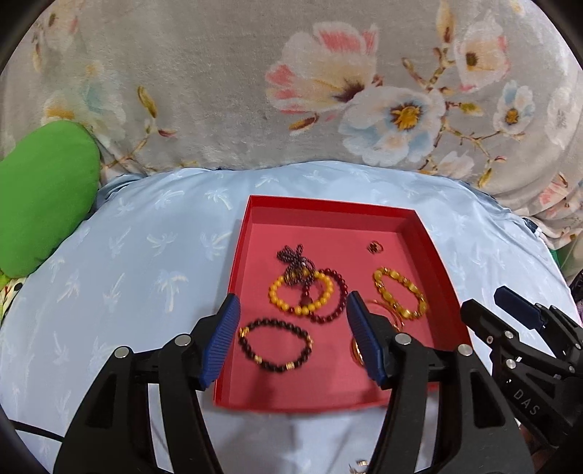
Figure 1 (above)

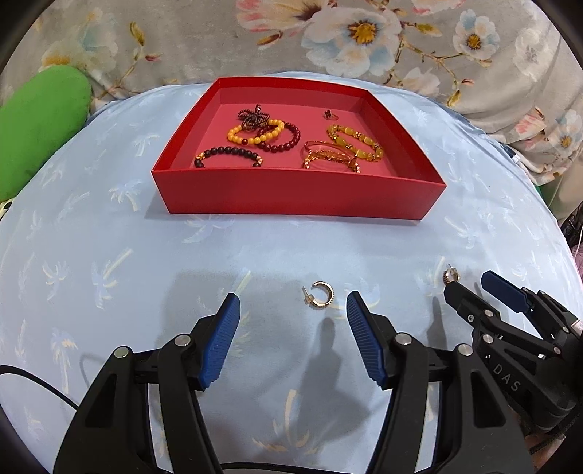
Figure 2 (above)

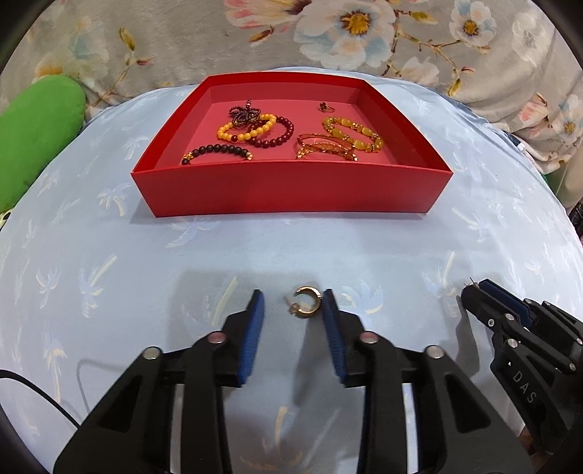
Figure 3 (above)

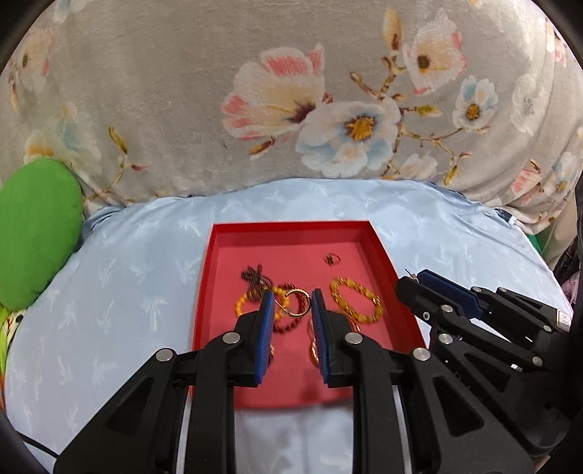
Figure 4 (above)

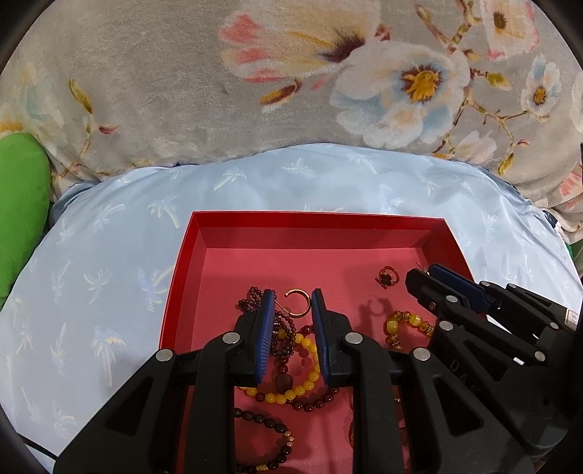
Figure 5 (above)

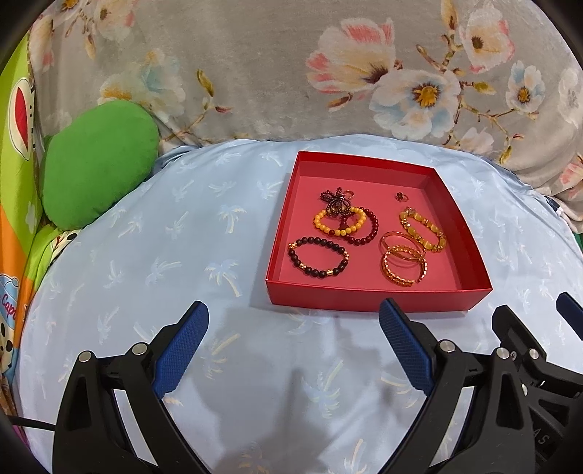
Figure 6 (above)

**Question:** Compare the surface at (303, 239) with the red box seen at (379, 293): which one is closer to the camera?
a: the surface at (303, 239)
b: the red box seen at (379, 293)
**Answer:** b

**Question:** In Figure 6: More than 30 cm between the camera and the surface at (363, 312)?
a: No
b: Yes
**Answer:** a

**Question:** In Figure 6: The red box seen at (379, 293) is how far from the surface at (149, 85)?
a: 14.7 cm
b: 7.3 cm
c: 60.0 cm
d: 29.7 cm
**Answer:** c

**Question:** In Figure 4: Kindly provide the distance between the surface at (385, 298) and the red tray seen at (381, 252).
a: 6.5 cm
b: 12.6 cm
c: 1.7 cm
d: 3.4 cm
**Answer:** a

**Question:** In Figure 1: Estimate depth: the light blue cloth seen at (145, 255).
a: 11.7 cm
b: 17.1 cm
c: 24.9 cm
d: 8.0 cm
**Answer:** c

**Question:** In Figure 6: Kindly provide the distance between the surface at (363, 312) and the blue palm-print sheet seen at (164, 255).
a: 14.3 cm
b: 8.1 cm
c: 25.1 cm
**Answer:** c

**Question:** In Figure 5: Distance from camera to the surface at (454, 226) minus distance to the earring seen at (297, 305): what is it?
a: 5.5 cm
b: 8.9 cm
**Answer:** a

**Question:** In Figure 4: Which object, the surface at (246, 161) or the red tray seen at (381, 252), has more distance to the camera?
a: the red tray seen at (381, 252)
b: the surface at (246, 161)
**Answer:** b

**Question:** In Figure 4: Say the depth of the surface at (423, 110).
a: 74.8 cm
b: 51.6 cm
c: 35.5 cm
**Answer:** c

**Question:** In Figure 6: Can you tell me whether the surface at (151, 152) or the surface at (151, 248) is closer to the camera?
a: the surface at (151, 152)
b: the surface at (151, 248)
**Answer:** b

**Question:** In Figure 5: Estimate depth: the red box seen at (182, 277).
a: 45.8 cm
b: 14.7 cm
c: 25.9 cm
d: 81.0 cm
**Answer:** b

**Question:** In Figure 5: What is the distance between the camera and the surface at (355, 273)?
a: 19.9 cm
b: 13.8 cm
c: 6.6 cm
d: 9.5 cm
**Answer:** a

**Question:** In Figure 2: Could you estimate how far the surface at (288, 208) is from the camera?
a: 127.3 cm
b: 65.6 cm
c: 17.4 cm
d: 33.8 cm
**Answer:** c

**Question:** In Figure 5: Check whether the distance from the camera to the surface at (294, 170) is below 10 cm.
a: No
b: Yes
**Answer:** a

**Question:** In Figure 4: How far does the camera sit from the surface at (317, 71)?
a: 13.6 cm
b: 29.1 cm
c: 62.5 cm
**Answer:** b

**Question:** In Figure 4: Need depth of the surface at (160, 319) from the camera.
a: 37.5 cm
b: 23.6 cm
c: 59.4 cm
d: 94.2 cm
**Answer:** b

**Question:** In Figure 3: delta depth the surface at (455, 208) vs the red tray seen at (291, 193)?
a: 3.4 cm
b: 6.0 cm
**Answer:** a

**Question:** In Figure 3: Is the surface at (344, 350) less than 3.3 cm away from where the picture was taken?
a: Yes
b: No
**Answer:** b

